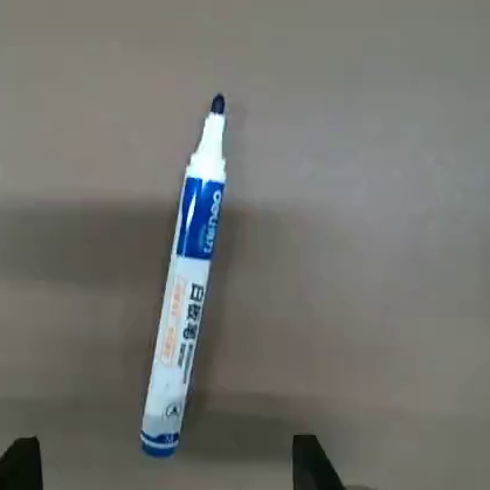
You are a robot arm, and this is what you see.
the marker estimated length (cm): 14
